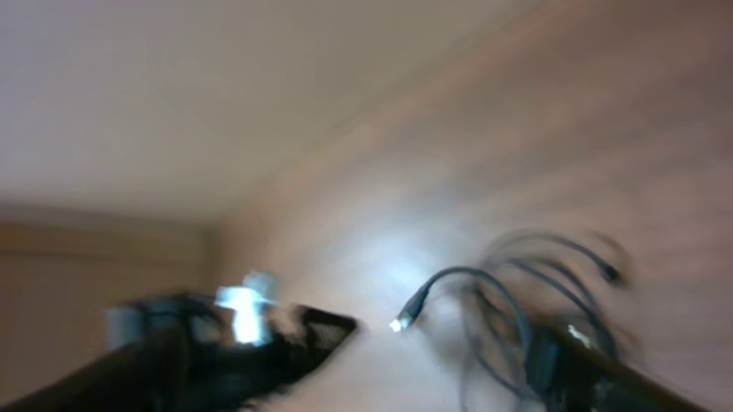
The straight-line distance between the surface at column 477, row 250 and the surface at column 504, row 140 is 16.2 cm.
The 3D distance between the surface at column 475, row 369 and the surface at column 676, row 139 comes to 36.1 cm.
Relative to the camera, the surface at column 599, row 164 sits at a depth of 44.0 cm.
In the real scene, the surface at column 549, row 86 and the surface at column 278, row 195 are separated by 63.4 cm, point to point.
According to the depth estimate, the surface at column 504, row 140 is 53.1 cm from the camera.
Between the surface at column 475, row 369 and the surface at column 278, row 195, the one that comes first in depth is the surface at column 475, row 369.
